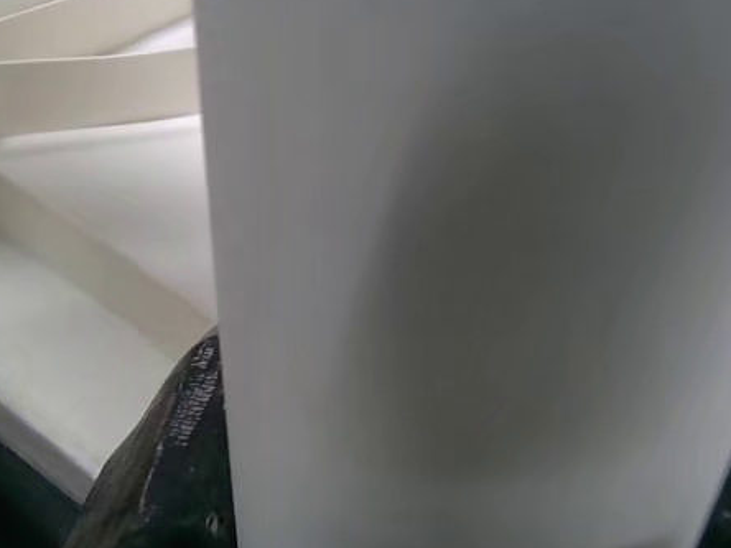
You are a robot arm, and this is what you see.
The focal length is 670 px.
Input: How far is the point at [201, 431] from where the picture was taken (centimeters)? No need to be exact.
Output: about 6 centimeters
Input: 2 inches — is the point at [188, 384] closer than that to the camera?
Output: no
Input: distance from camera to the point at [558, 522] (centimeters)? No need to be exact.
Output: about 6 centimeters
